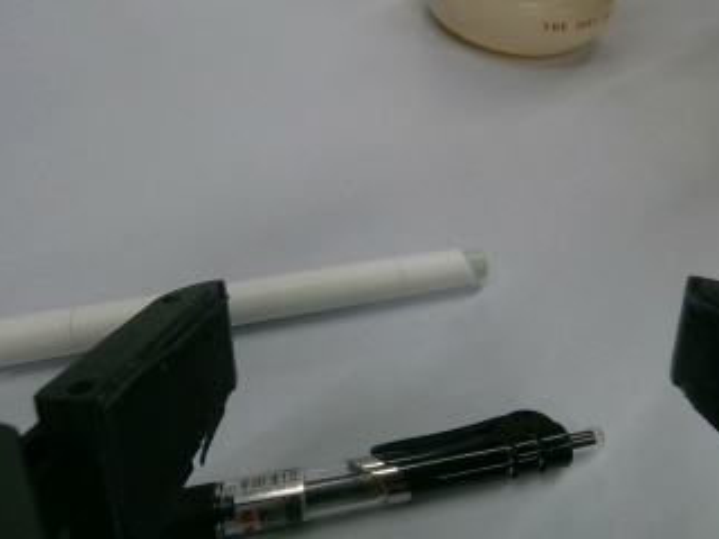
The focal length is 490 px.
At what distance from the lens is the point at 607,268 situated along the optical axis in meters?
0.166

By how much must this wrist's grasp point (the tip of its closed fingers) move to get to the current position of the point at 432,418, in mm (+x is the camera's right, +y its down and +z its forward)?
(1, 34, 22)

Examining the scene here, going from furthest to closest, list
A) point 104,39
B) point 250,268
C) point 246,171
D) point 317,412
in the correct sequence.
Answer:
point 104,39, point 246,171, point 250,268, point 317,412

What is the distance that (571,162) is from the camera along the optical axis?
0.654 ft

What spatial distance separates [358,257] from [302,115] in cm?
7.9

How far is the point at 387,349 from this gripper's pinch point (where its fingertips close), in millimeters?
40

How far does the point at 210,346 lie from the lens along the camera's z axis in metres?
0.086

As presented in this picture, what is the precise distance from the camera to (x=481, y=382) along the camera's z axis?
0.460 feet

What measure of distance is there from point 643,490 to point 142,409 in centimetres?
12.4

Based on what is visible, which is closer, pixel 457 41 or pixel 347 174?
pixel 347 174

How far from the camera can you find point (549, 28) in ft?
0.748

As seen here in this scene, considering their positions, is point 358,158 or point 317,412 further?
point 358,158

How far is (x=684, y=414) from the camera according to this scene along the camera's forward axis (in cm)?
13.5

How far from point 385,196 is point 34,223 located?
0.119 metres

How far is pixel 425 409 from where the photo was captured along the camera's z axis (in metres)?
0.136

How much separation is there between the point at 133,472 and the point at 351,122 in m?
0.171

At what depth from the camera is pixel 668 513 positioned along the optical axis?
11.9 centimetres

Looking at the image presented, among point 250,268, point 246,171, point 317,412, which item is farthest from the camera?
point 246,171

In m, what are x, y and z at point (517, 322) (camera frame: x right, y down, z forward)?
(0.051, 0.017, 0.153)

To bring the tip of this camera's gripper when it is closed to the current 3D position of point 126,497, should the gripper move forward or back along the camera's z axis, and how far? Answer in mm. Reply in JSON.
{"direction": "back", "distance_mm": 49}

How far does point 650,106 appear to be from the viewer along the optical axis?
0.745 feet

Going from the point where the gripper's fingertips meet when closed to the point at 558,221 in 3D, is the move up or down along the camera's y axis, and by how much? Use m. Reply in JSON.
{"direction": "up", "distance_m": 0.026}

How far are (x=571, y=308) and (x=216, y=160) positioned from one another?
0.141 metres

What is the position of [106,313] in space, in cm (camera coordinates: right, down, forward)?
(-6.8, 1.2, 13.8)

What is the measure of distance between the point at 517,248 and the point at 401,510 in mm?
97

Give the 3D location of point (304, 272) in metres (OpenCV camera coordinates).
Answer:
(-0.016, 0.001, 0.151)

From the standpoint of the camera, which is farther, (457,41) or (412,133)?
(457,41)
